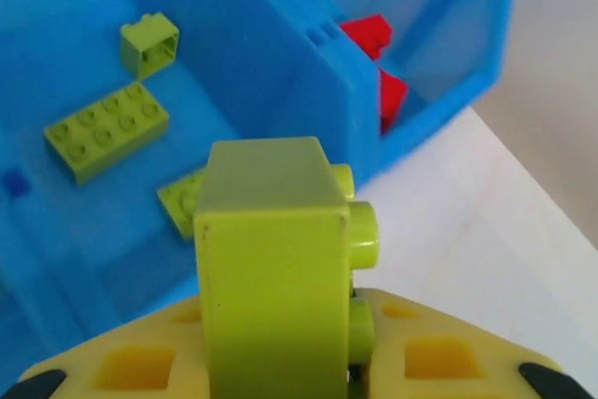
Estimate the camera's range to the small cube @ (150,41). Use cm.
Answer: About 29.7 cm
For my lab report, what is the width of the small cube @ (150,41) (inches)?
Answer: About 1.6 in
